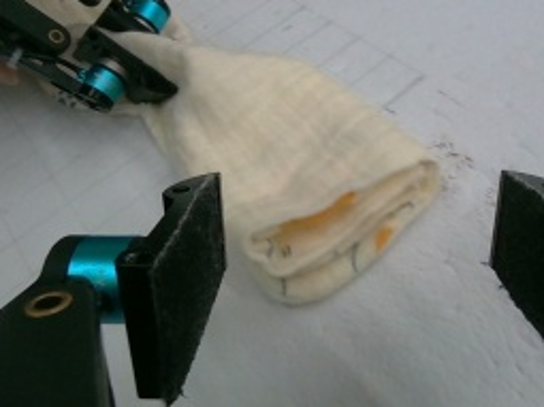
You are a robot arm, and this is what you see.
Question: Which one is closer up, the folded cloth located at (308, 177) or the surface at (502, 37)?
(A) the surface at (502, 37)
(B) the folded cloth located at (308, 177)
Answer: (B) the folded cloth located at (308, 177)

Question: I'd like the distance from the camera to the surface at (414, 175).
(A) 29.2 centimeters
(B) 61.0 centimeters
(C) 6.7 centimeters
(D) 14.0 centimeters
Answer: (D) 14.0 centimeters

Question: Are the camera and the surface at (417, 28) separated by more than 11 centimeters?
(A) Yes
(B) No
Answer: (A) Yes

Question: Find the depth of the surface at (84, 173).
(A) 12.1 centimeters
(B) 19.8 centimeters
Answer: (B) 19.8 centimeters

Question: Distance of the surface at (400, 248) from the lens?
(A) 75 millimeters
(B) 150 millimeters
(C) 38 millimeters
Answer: (B) 150 millimeters

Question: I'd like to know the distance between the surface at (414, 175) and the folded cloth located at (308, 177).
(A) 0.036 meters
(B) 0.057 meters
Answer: (A) 0.036 meters

